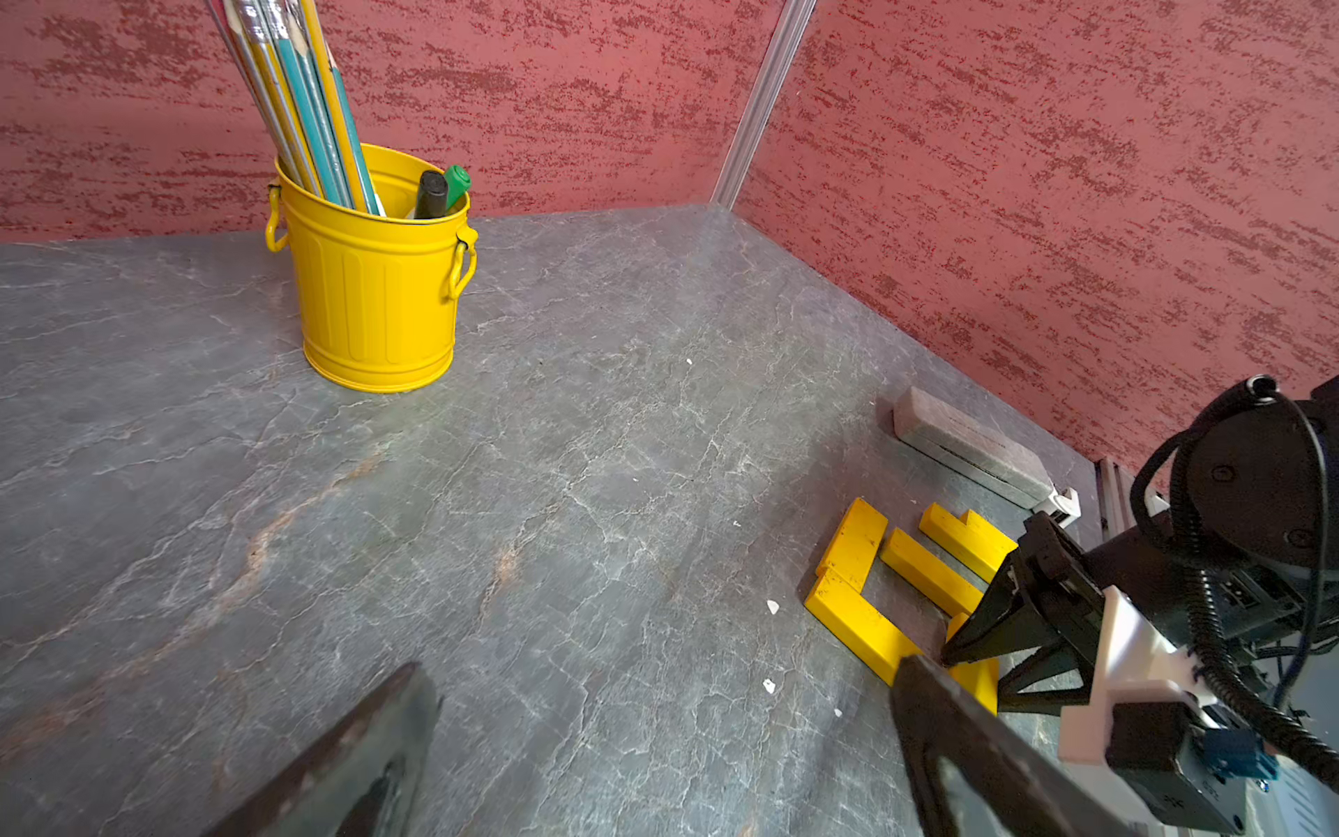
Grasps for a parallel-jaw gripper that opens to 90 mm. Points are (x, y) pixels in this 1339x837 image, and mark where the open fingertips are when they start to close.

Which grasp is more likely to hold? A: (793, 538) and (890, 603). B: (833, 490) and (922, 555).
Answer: A

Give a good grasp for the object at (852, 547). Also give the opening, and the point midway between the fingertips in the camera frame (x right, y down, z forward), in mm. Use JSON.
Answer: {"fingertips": [[815, 536], [875, 586]], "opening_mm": 53, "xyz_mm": [137, 105, 359]}

